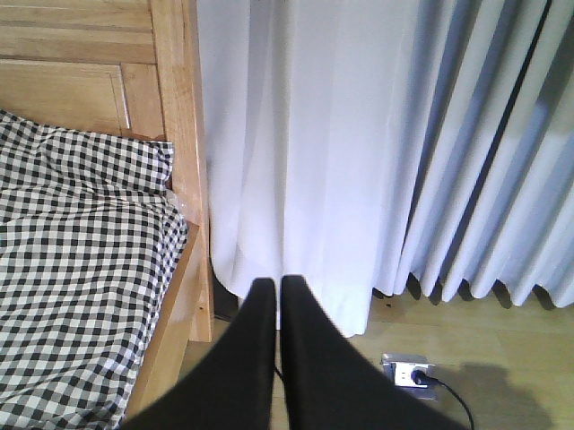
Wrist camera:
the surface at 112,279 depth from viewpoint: 65.8 centimeters
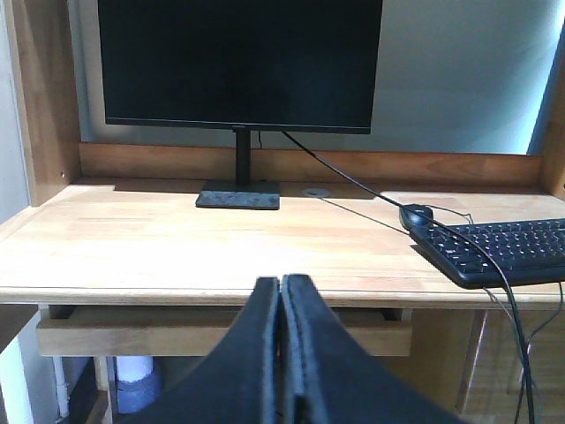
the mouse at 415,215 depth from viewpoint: 83.5 centimeters
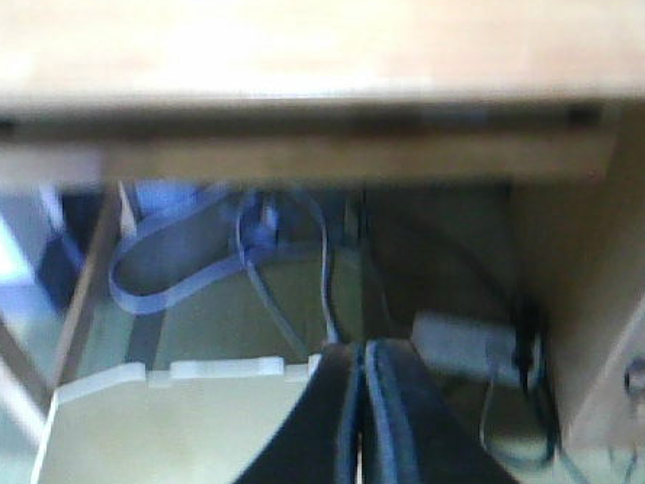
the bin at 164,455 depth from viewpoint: 80.5 centimeters
